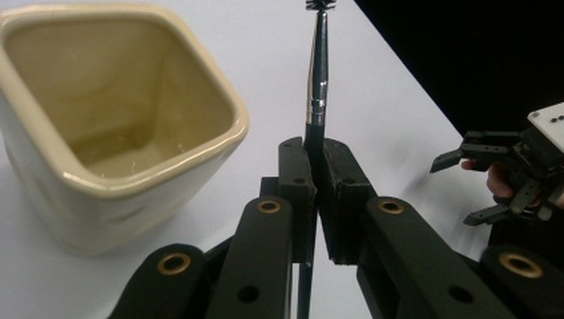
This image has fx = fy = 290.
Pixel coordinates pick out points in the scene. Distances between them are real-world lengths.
Query: how far away is point (36, 298) from point (516, 193)
No need to be exact.
Result: ~43 centimeters
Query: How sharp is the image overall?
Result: Slightly soft and grainy
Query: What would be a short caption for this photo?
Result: Gripper holding a thin brush near a cup
Query: Which one is closer up, point (516, 193) or point (125, 200)?
Result: Point (125, 200)
Query: From where the camera stands, is the cup at (100, 165) or point (19, 65) closer?
Result: Point (19, 65)
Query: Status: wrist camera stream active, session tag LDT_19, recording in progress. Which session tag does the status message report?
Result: The session tag is LDT_19.
Query: Estimate the real-world distance between the cup at (100, 165) and point (125, 200). No need to be exact.
Result: ~12 centimeters
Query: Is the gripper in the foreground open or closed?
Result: Closed on a thin brush
